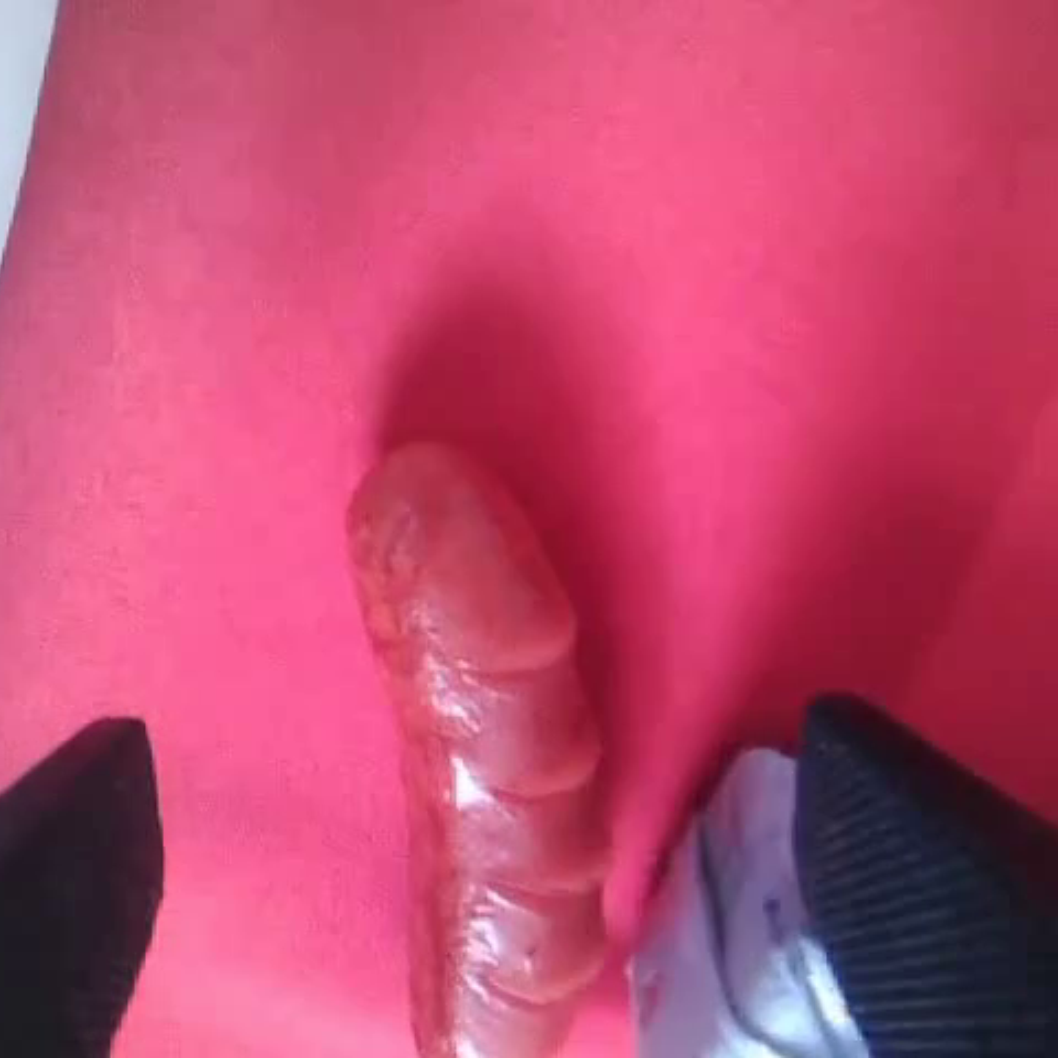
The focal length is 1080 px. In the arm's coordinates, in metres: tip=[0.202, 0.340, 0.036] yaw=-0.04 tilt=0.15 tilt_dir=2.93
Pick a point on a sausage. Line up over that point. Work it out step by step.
Sausage: at (474, 750)
Spot straight below the gripper: (490, 709)
Error right in the image ≈ -0.002 m
Error up in the image ≈ -0.005 m
Image right, in the arm's axes = (cos(yaw), sin(yaw)) = (cos(-0.04), sin(-0.04)) = (0.999, -0.040)
Image up, in the arm's axes = (-sin(yaw), cos(yaw)) = (0.040, 0.999)
Move = error right × image right + error up × image up = -0.002 × (0.999, -0.040) + (-0.005) × (0.040, 0.999) = (-0.002, -0.005) m
Goal = tip + move = (0.202, 0.340) + (-0.002, -0.005) = (0.200, 0.335) m
Distance to move = √((-0.002)² + (-0.005)²) = 0.005 m
Lined up already (within 0.02 m)? 0.005 < 0.02, so yes
